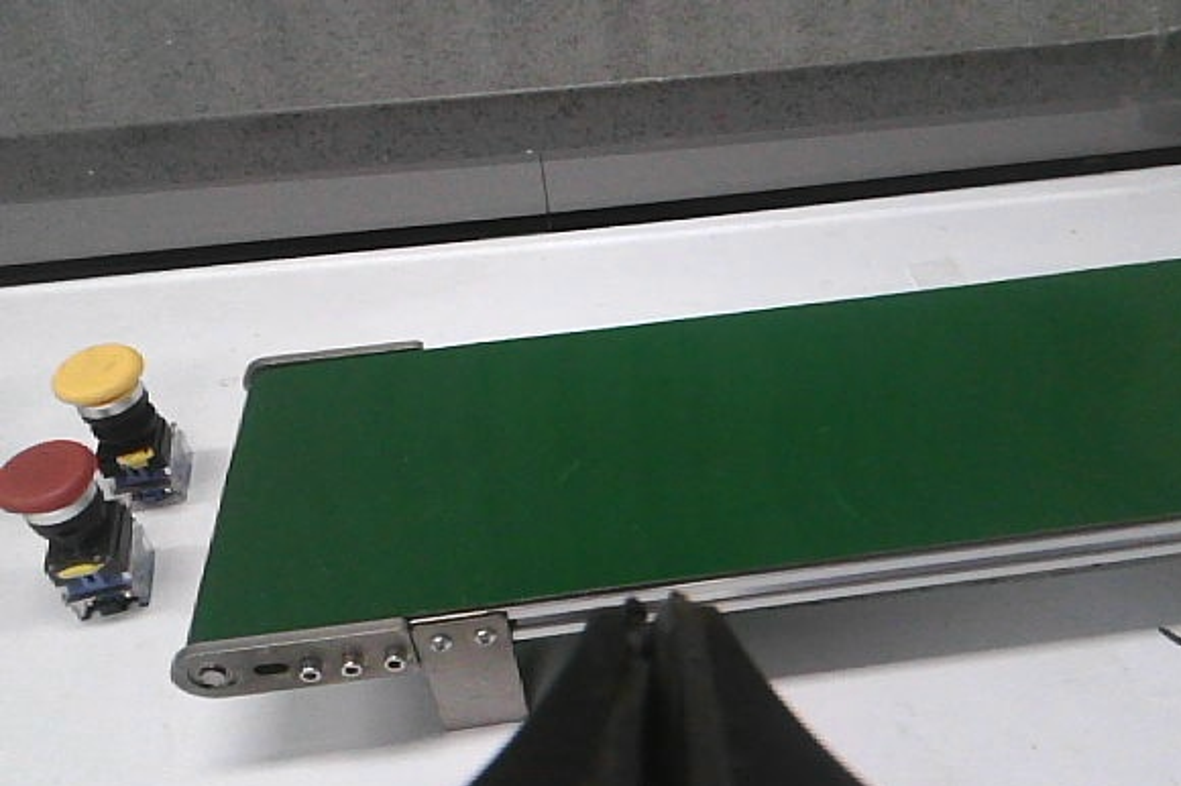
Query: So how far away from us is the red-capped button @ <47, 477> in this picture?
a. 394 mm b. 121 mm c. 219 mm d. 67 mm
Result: a
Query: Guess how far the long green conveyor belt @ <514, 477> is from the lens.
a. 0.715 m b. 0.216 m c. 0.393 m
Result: c
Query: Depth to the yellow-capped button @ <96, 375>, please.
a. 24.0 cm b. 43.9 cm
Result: b
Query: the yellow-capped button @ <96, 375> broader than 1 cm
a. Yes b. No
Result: a
